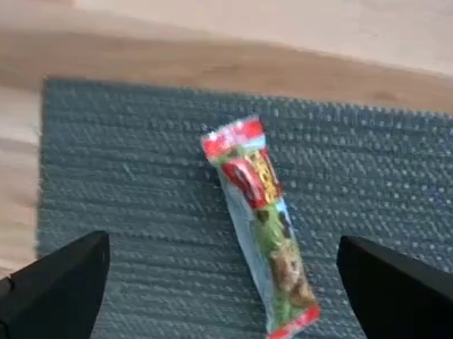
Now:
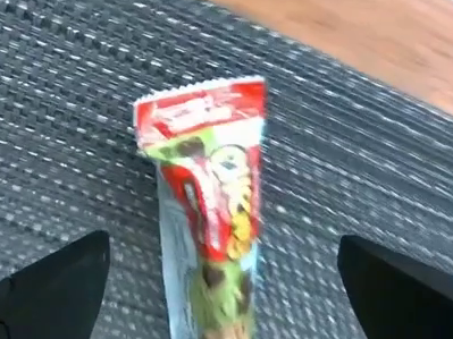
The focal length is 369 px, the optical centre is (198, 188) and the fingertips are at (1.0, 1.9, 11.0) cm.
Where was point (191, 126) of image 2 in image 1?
[230, 145]
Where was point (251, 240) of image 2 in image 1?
[278, 194]
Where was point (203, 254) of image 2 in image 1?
[254, 206]
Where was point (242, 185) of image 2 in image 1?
[263, 167]
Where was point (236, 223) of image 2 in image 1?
[267, 185]
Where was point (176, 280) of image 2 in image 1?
[246, 237]
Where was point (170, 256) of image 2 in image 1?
[239, 223]
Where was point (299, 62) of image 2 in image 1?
[273, 105]
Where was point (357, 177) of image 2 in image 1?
[328, 153]
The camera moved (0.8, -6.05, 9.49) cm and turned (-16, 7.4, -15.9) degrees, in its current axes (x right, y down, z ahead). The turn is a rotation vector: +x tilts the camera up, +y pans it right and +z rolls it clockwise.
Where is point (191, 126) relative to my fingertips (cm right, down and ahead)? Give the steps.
Same point in image 1: (230, 145)
Lens distortion: small
Corrected for the turn = (230, 145) rotated by (16, -7.4, 15.9) degrees = (209, 41)
Shift in y = 41 - 126 = -85 px
Pixels from centre = 41 - 188 = -147 px
Depth = (focal length * move down - pixels from centre * move ahead) / shift = (369 * (-6.05) - (-147) * 9.49) / (-85) = (-2232.45 - (-1395.03)) / (-85) = -837.42 / (-85) = 9.9 cm
Right of the camera = (x - centre x) * depth / focal length = (191 - 198) * 9.9 / 369 = -0.2 cm
Down from the camera = (y - centre y) * depth / focal length = (126 - 188) * 9.9 / 369 = -1.7 cm
Offset = (right, down, depth) - fingertips = (-0.2, -1.7, 9.9) - (1.0, 1.9, 11.0) = (-1.2, -3.6, -1.1) cm
Between the fingers? no
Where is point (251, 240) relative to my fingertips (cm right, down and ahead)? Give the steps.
Same point in image 1: (278, 194)
Lens distortion: small
Corrected for the turn = (278, 194) rotated by (16, -7.4, 15.9) degrees = (241, 106)
Shift in y = 106 - 240 = -134 px
Pixels from centre = 106 - 188 = -82 px
Depth = (focal length * move down - pixels from centre * move ahead) / shift = (369 * (-6.05) - (-82) * 9.49) / (-134) = (-2232.45 - (-778.18)) / (-134) = -1454.27 / (-134) = 10.9 cm
Right of the camera = (x - centre x) * depth / focal length = (251 - 198) * 10.9 / 369 = 1.6 cm
Down from the camera = (y - centre y) * depth / focal length = (240 - 188) * 10.9 / 369 = 1.5 cm
Offset = (right, down, depth) - fingertips = (1.6, 1.5, 10.9) - (1.0, 1.9, 11.0) = (0.6, -0.4, -0.1) cm
Between the fingers? yes
